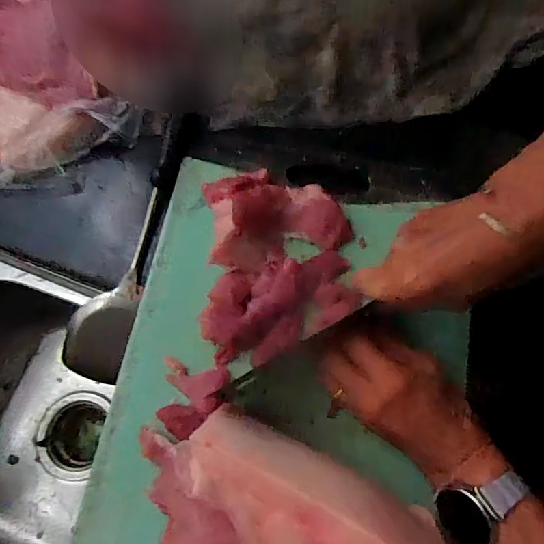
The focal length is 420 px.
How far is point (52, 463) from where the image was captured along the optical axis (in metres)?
0.550

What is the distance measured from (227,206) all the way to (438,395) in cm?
23.5

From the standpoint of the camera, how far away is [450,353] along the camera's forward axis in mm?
321

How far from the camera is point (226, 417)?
297mm

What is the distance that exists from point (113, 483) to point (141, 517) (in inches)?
1.40

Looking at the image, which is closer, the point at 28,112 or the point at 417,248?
the point at 417,248

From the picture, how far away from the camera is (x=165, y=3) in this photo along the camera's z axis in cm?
48.0

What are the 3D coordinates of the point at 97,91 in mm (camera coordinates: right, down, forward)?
(-175, -181, 419)

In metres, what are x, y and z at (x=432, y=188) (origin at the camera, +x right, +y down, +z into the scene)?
(0.162, -0.084, 0.420)

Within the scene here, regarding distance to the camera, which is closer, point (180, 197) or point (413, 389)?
point (413, 389)

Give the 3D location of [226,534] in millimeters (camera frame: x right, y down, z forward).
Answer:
(-29, 167, 266)

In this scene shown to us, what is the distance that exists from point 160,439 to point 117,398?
0.195 feet

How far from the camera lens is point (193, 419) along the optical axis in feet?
1.152

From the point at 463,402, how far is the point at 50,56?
47.1 cm

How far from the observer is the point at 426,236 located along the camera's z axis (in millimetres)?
290

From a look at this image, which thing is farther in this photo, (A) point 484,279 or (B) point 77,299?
(B) point 77,299

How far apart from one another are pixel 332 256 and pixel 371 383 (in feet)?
0.426

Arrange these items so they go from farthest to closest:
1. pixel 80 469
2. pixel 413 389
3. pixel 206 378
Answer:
pixel 80 469 > pixel 206 378 > pixel 413 389

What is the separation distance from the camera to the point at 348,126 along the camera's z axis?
457 millimetres

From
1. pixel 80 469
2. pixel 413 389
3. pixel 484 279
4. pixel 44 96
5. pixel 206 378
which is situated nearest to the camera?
pixel 484 279

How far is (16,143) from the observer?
0.417 metres

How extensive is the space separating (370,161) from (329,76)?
4.04 inches

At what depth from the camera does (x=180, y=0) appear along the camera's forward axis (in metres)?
0.478
